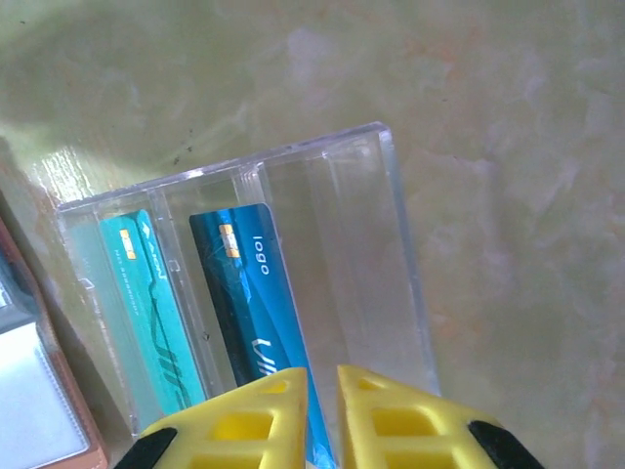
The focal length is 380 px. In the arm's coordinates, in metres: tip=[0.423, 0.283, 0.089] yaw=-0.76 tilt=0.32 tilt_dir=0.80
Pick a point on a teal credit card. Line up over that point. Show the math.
Teal credit card: at (133, 249)
Spot straight below the gripper: (320, 299)
Error right in the image ≈ -0.064 m
Error up in the image ≈ 0.029 m
Image right, in the arm's axes = (cos(yaw), sin(yaw)) = (cos(-0.76), sin(-0.76)) = (0.725, -0.689)
Image up, in the arm's axes = (-sin(yaw), cos(yaw)) = (0.689, 0.725)
Move = error right × image right + error up × image up = -0.064 × (0.725, -0.689) + 0.029 × (0.689, 0.725) = (-0.026, 0.065) m
Goal = tip + move = (0.423, 0.283) + (-0.026, 0.065) = (0.397, 0.348) m
Length of the move = √((-0.026)² + 0.065²) = 0.070 m
Lined up already (within 0.02 m)? 0.070 ≥ 0.02, so no
